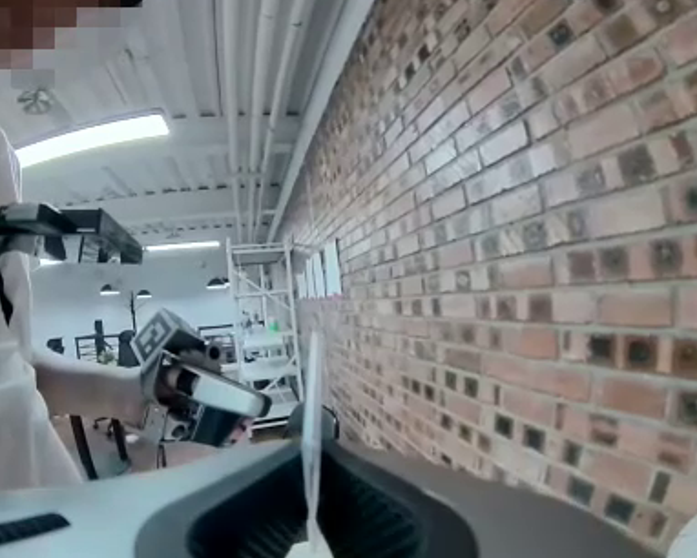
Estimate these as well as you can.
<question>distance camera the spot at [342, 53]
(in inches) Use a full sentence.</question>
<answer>The spot at [342, 53] appears at a camera distance of 43.9 in.</answer>
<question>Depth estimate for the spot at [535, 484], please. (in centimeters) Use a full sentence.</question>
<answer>Seen from the camera, the spot at [535, 484] lies at a depth of 40.7 cm.</answer>
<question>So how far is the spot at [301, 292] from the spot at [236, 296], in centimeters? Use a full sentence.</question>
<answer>Measured point to point, the spot at [301, 292] and the spot at [236, 296] are 74.1 cm apart.</answer>
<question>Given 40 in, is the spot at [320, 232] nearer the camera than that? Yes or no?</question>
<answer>no</answer>
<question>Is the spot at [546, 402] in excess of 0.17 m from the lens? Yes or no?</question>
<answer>yes</answer>
